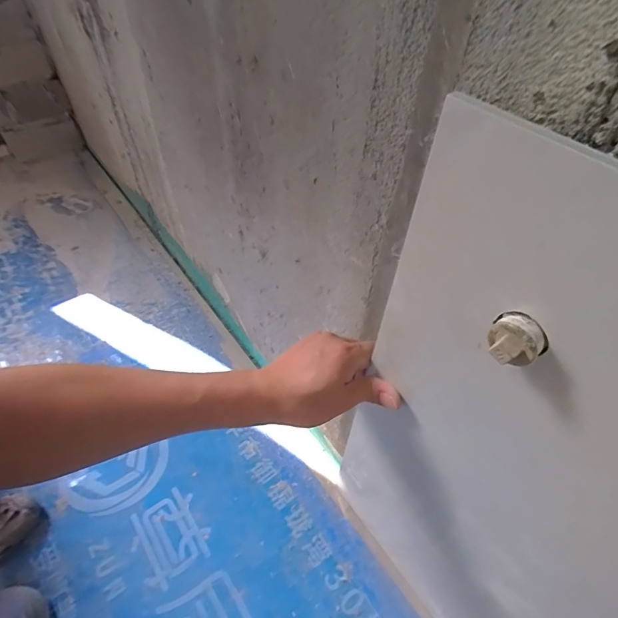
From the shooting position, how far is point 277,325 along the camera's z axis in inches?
23.82

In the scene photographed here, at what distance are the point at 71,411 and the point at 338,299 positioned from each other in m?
0.254

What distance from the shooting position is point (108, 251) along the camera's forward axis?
3.136 ft

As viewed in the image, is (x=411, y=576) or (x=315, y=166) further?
(x=411, y=576)

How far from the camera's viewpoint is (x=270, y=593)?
540 mm

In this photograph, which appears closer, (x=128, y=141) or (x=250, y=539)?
(x=250, y=539)

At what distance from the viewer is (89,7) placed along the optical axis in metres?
0.636

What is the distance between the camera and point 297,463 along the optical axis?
656mm

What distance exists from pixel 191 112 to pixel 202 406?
38.6 cm

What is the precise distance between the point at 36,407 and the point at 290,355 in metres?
0.195

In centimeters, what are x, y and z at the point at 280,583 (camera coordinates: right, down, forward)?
(-4.0, 38.3, 54.8)

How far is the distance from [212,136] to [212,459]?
0.494 metres

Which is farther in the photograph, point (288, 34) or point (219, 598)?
point (219, 598)

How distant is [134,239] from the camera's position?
0.995 meters

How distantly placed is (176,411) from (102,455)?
0.066 meters

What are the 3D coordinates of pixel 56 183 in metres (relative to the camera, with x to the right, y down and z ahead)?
(-0.708, -0.351, 1.097)

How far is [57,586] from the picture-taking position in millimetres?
532

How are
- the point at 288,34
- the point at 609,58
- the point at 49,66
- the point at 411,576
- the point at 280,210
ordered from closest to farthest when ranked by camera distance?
the point at 609,58, the point at 288,34, the point at 280,210, the point at 411,576, the point at 49,66

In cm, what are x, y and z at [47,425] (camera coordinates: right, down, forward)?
(-18.1, 8.0, 27.1)

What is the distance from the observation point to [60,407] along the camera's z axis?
0.913 feet

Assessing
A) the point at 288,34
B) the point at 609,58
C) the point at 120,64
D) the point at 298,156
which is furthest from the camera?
the point at 120,64

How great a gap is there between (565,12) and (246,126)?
312 mm

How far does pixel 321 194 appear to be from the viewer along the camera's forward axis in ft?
1.155
